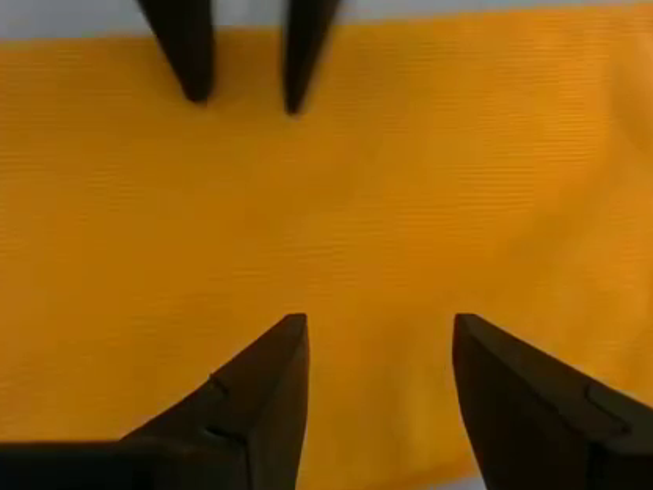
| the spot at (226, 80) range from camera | 18.0 centimetres |
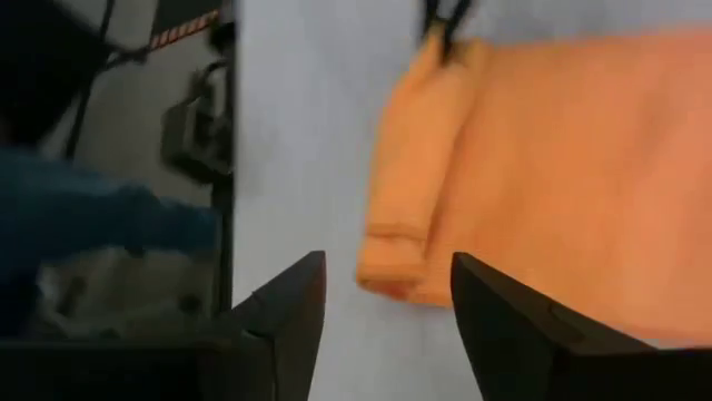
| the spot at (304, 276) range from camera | 8.5 centimetres |
